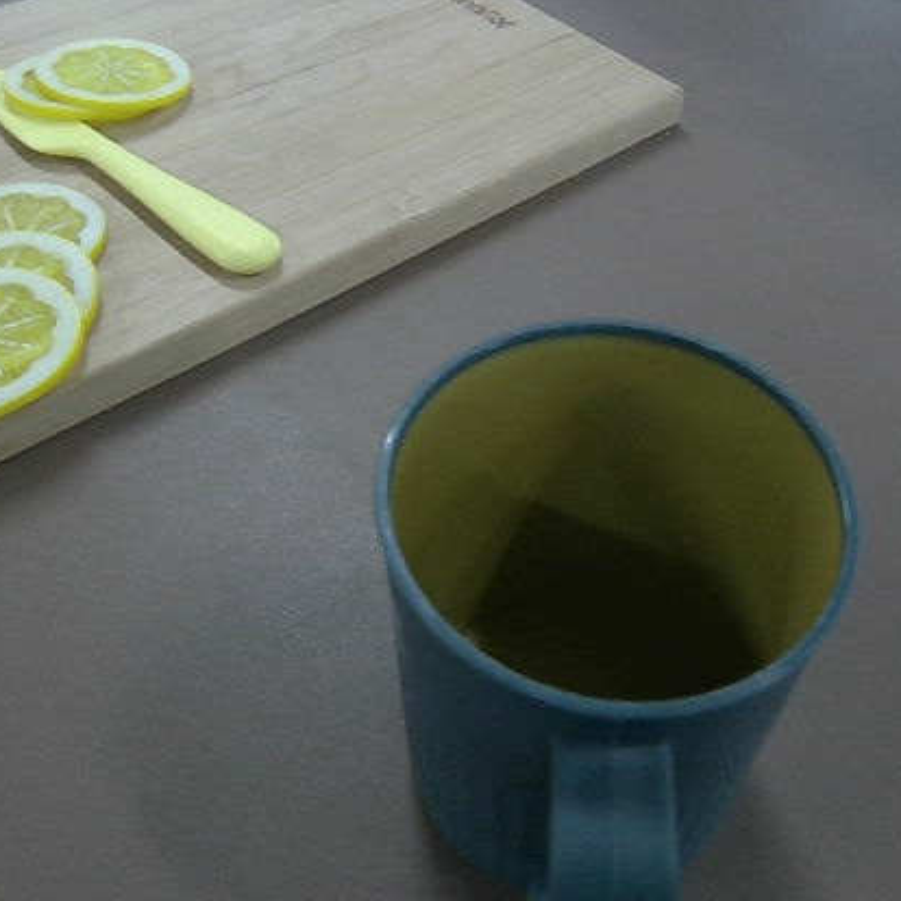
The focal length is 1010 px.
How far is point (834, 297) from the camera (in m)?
0.36
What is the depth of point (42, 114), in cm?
37.4
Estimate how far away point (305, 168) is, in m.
0.37
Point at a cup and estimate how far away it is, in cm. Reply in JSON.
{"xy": [619, 529], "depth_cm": 23.4}
